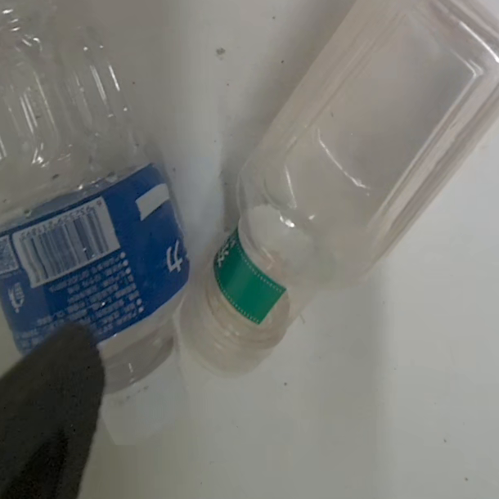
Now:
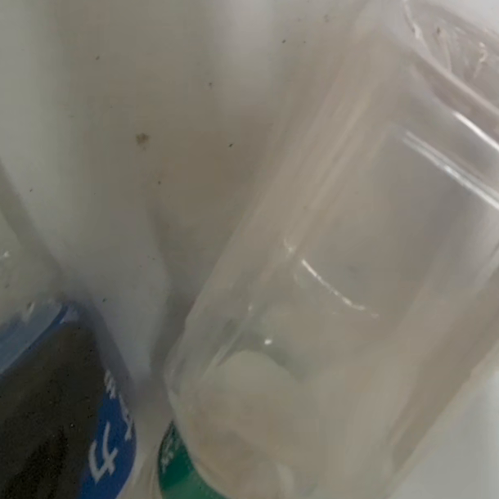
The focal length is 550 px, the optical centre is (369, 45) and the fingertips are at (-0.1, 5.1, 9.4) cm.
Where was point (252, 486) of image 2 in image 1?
[284, 265]
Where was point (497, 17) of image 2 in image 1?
out of view
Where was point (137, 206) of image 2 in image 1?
[210, 100]
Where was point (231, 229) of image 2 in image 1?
[283, 101]
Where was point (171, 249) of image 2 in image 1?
[229, 134]
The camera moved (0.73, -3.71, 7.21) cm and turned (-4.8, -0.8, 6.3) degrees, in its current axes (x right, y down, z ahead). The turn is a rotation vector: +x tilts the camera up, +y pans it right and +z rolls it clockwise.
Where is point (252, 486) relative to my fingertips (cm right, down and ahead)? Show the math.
Same point in image 1: (284, 265)
Lens distortion: small
Without the rotation = (284, 265) rotated by (4.8, 0.8, -6.3) degrees = (316, 220)
Parallax in y = 220 − 486 = -266 px
Pixels from centre = 220 − 45 = 175 px
Depth = (focal length × move down − pixels from centre × move ahead) / parallax = (550 × (-3.71) − 175 × 7.21) / (-266) = (-2040.5 − 1261.75) / (-266) = -3302.25 / (-266) = 12.4 cm
Right of the camera ≈ -2.7 cm
Down from the camera ≈ 9.3 cm
From the fingertips = (right, down, depth) − fingertips = (-2.7, 9.3, 12.4) − (-0.1, 5.1, 9.4) = (-2.6, 4.2, 3.0) cm
Between the fingers? no
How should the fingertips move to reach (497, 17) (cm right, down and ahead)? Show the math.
Same point in image 1: out of view, so can't triangulate
Depth by eye ≈ 14.6 cm
Right of the camera = (x − centre x) × depth / focal length = (497 − 369) × 14.6 / 550 = 3.4 cm
Down from the camera = (y − centre y) × depth / focal length = (17 − 45) × 14.6 / 550 = -0.7 cm
From the fingertips = (right, down, depth) − fingertips = (3.4, -0.7, 14.6) − (-0.1, 5.1, 9.4) = (3.5, -5.8, 5.2) cm
Between the fingers? no
